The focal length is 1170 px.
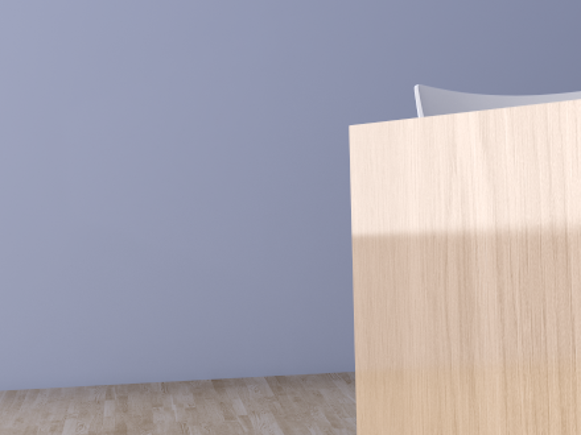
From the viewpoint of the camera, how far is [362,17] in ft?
11.6

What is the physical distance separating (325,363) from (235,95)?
85 cm

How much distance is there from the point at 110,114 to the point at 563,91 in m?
1.39

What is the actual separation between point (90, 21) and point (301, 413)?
1.29m

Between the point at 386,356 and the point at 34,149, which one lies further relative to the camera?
the point at 34,149

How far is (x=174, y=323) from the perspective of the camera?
350cm

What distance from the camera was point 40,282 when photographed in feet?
11.3

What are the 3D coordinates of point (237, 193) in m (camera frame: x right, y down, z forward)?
(-0.16, -0.07, 3.50)

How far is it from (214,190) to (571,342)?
2.62 metres

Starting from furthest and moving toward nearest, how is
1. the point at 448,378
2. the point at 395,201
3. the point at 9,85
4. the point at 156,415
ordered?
the point at 9,85
the point at 156,415
the point at 395,201
the point at 448,378

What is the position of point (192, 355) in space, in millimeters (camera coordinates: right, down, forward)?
(-292, 408, 3513)

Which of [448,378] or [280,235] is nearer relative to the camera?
[448,378]

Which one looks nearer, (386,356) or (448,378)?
(448,378)

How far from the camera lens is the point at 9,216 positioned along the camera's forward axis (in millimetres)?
3418

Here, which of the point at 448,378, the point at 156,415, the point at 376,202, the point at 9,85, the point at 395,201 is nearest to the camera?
the point at 448,378

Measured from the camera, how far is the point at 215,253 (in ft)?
11.5

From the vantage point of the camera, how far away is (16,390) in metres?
3.44

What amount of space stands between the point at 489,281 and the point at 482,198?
80mm

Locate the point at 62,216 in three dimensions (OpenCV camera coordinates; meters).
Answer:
(-0.67, 0.00, 3.44)

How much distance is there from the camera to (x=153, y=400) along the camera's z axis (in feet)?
10.7

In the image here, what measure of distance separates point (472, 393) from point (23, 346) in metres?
2.45

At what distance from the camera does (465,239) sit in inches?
47.0

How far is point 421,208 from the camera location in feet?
4.50
